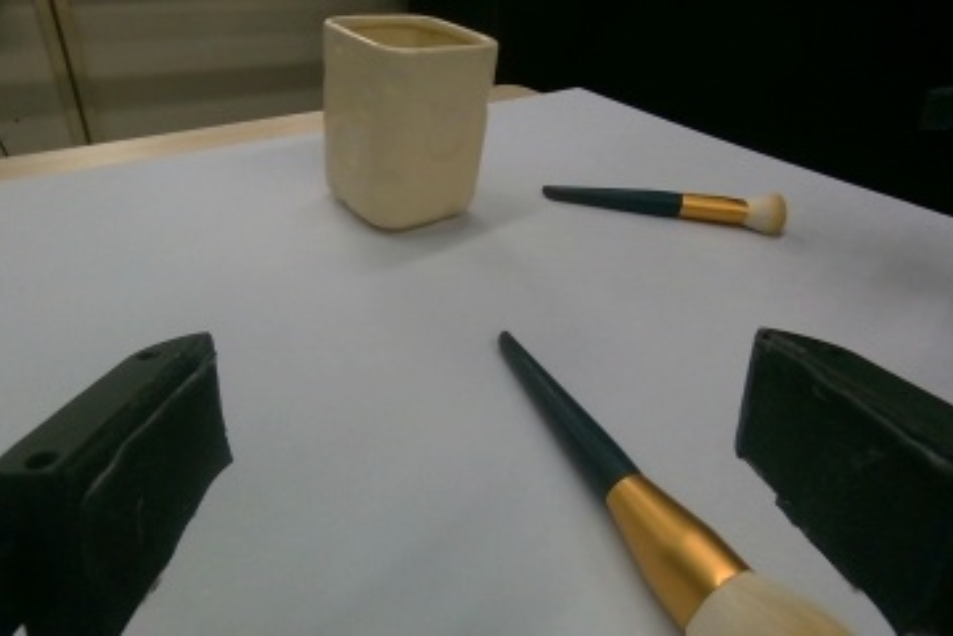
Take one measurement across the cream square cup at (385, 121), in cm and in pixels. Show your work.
Real size ≈ 9.5 cm
Endpoints: (326, 121), (485, 121)
Size in the image = 485 - 326 = 159 px
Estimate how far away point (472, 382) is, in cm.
25.9
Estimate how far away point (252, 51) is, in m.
1.513
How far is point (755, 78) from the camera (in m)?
0.811
